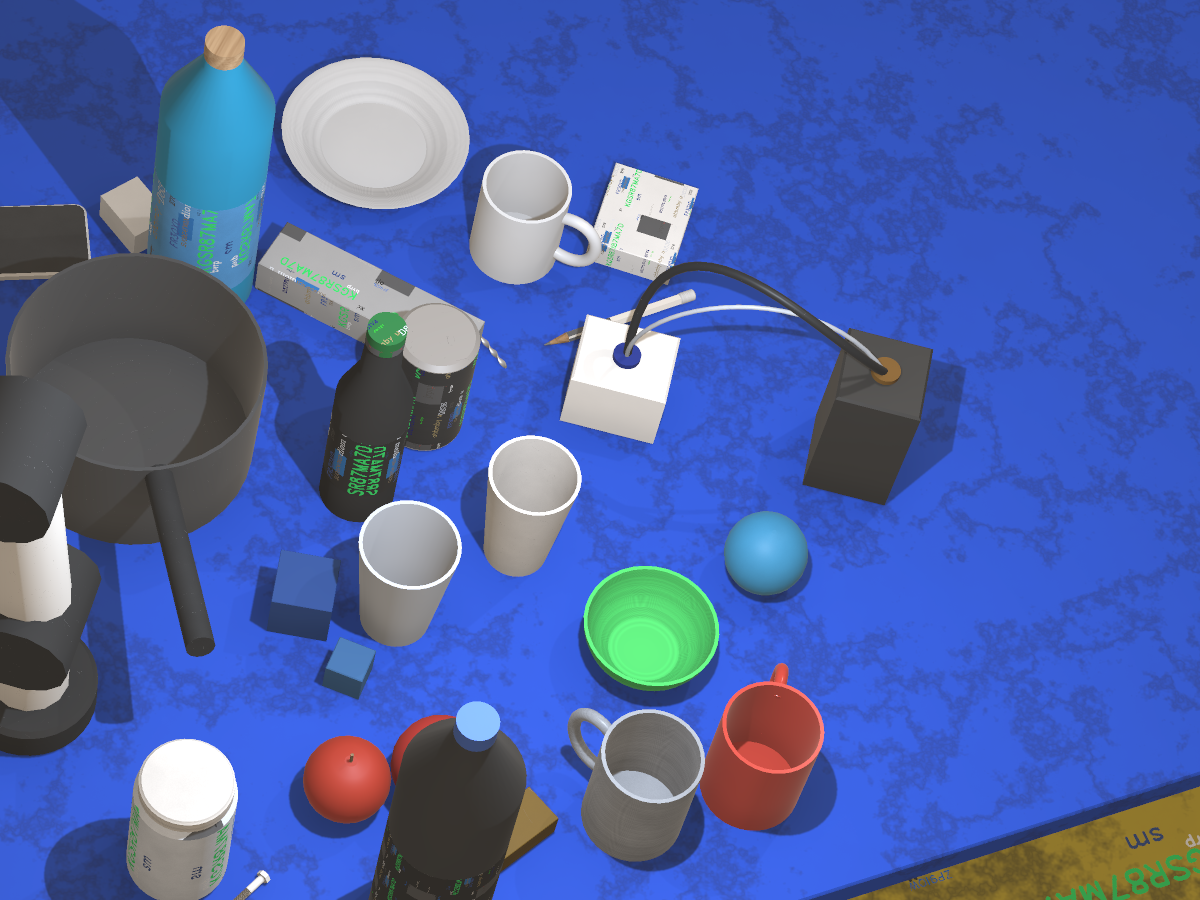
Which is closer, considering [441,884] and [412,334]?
[441,884]

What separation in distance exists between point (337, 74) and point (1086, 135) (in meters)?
0.663

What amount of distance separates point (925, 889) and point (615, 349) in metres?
1.062

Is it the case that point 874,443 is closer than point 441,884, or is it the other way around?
point 441,884

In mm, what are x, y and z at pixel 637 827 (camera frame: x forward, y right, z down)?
(2707, 28, 281)

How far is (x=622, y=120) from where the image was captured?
123.24 inches

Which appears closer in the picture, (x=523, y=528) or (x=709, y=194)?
(x=523, y=528)

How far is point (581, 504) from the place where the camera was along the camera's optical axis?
9.570 ft

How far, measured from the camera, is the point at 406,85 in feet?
10.157

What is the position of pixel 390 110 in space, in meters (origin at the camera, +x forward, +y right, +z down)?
(3.092, -0.178, -0.289)

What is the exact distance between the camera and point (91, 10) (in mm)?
3104

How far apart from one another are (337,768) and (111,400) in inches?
15.51

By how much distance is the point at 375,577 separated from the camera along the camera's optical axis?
272.7 centimetres

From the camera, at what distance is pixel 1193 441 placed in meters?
3.044

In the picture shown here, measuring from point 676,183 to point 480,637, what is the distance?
1.526 feet

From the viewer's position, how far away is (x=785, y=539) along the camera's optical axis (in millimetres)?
2852

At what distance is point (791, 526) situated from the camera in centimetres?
286.4
